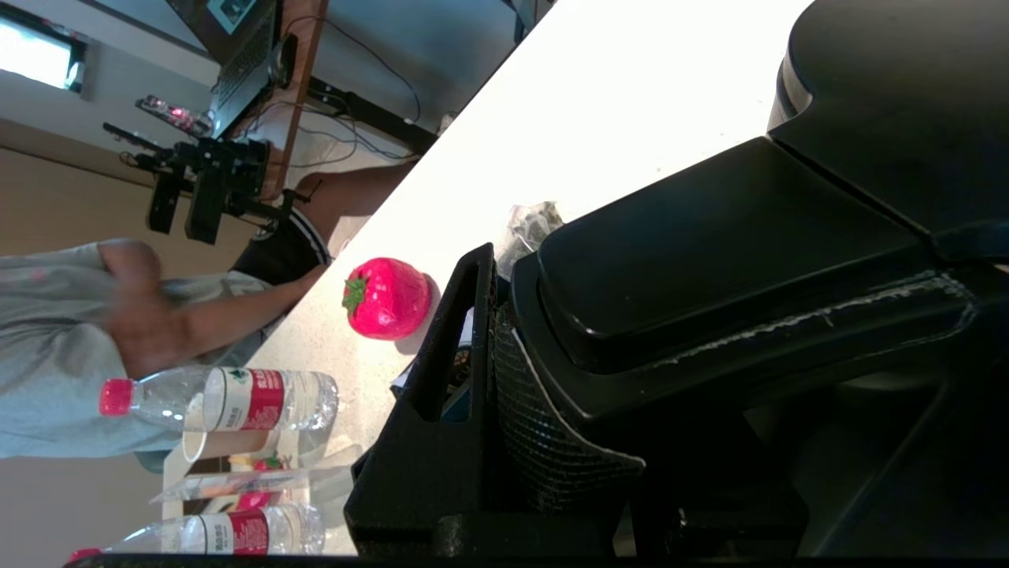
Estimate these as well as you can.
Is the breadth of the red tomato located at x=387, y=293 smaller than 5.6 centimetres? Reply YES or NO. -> NO.
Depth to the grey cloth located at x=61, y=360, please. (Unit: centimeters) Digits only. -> 82.4
